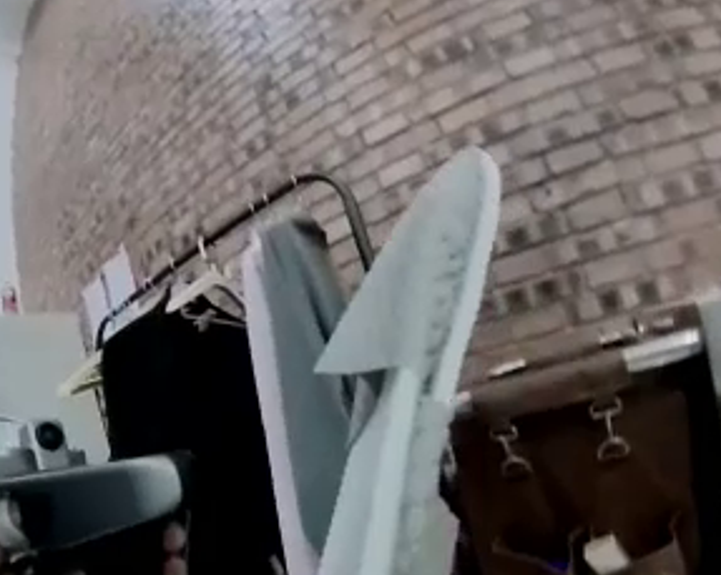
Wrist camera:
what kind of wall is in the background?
a brick wall

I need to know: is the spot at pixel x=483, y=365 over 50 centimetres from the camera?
Yes

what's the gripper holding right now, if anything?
nothing that i can see

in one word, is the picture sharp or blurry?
blurry

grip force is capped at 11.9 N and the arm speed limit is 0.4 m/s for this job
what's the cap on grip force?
11.9 N

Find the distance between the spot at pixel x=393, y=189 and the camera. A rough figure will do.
~94 centimetres

